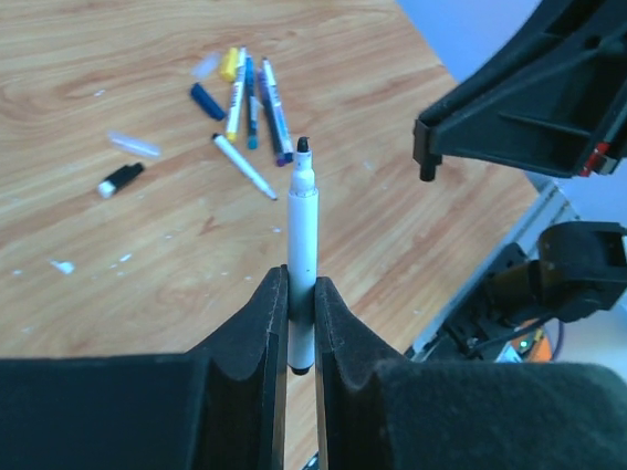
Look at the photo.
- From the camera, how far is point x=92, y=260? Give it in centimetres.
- Depth: 31.3 centimetres.
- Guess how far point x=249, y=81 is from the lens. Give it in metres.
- It's roughly 0.451 metres from the lens.
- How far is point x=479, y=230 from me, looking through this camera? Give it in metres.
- Close to 0.568 metres.
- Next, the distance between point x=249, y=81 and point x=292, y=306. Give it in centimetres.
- Best guess: 36.9 centimetres.
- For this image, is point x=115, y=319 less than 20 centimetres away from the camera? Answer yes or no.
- No
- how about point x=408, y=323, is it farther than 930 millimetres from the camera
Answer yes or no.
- No
